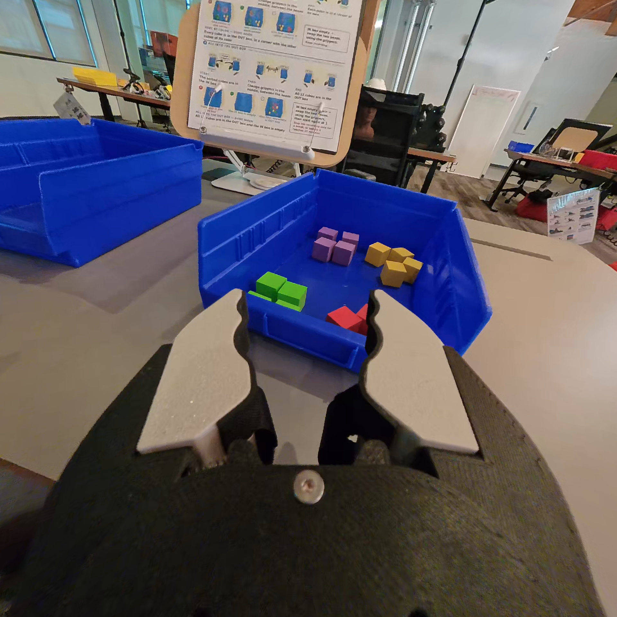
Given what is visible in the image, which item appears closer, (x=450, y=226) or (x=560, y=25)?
(x=450, y=226)

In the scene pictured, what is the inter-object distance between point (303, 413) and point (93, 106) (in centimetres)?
680.6

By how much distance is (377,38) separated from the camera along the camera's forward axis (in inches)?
186.46

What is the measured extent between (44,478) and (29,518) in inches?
0.78

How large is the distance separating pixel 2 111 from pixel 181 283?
5.947 m

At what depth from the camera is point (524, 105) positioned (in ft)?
16.403

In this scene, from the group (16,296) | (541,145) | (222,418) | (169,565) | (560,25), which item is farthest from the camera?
(560,25)

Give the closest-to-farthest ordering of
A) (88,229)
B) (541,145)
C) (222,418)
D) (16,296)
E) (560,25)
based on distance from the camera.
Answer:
(222,418)
(16,296)
(88,229)
(541,145)
(560,25)

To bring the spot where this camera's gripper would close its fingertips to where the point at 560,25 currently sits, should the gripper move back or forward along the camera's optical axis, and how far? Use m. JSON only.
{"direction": "forward", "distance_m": 4.047}

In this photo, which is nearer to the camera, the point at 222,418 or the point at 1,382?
the point at 222,418

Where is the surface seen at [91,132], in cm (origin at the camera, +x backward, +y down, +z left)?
(-45.2, -30.8, 37.8)

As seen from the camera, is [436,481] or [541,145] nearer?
[436,481]

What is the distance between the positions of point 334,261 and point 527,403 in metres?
0.271

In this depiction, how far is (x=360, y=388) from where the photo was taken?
0.075 m

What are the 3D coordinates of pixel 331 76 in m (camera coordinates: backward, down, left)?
(-0.470, -0.422, -0.042)

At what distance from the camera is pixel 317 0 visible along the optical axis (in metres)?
0.464

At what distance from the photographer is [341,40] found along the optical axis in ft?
1.523

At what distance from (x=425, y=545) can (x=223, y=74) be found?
2.163 feet

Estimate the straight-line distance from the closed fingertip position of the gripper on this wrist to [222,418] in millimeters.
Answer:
89

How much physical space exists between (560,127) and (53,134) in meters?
4.680

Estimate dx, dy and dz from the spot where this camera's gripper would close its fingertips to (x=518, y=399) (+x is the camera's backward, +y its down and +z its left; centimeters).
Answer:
(-9.5, 9.3, -19.4)

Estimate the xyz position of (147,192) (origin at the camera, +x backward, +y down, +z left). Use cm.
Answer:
(-35.1, -15.8, 21.9)

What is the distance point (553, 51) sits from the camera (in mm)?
4611

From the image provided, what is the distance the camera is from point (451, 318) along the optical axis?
20.3 centimetres

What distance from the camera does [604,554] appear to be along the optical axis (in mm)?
157

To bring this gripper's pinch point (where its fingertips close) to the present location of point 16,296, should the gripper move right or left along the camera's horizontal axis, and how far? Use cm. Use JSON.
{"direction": "left", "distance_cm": 28.0}

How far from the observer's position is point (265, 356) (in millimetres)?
236
